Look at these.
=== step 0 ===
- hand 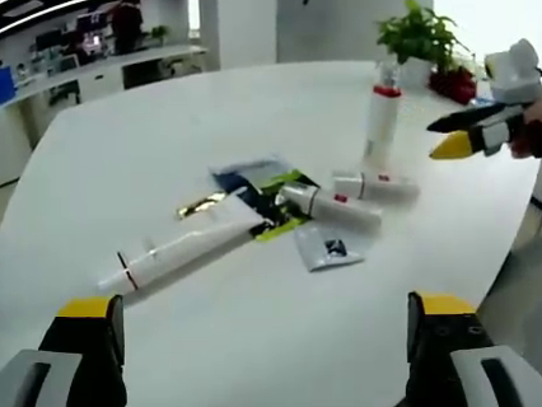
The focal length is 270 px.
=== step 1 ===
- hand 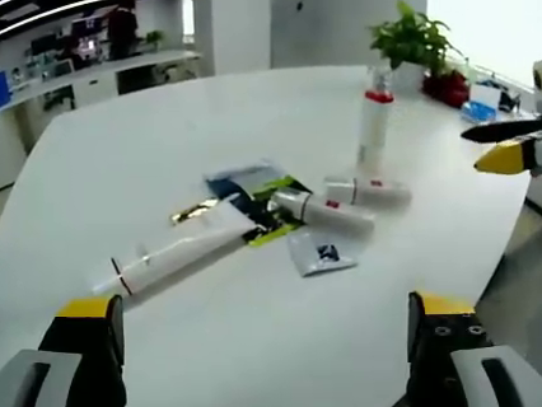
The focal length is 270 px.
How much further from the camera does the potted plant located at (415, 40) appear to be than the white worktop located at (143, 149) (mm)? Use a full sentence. Along the optical axis, the potted plant located at (415, 40) is offset behind the white worktop located at (143, 149) by 291 millimeters.
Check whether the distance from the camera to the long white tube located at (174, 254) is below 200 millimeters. no
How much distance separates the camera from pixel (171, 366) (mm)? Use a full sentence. Seen from the camera, pixel (171, 366) lies at a depth of 178 millimeters.
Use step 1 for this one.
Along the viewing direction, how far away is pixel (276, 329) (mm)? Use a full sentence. Seen from the camera, pixel (276, 329) lies at a depth of 211 millimeters.
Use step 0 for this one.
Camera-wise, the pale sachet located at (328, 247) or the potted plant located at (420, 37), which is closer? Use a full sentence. Of the pale sachet located at (328, 247) and the potted plant located at (420, 37), the one in front from the camera's view is the pale sachet.
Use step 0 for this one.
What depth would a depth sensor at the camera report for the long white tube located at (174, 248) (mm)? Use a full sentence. The picture puts the long white tube located at (174, 248) at a depth of 246 millimeters.
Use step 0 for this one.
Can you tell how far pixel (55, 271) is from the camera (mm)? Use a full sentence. From where the picture was taken, pixel (55, 271) is about 232 millimeters away.
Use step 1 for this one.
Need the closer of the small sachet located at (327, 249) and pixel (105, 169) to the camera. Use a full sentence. The nearer to the camera, of the small sachet located at (327, 249) and pixel (105, 169), is the small sachet located at (327, 249).
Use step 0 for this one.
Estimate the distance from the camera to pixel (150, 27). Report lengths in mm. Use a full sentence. Pixel (150, 27) has a depth from the camera of 4234 millimeters.
